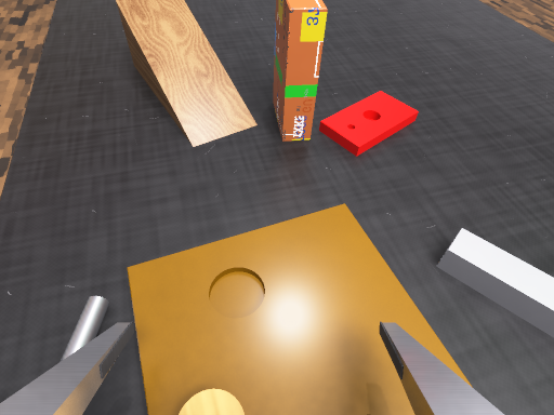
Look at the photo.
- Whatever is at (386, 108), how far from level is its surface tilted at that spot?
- 0°.
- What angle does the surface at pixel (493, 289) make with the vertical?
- 0°.
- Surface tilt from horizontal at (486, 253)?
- 0°.
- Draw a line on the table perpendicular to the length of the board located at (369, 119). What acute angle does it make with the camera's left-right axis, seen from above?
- 48°.
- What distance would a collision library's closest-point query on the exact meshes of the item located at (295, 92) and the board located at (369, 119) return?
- 1.0 centimetres.
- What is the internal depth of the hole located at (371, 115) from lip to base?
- 0.8 centimetres.
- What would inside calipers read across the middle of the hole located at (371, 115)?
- 1.5 centimetres.
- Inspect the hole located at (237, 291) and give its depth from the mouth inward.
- 0.5 centimetres.
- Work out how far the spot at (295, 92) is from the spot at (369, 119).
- 8.6 centimetres.
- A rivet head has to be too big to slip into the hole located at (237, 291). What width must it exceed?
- 2.9 centimetres.
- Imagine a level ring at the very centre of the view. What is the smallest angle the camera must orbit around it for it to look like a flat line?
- 49°.
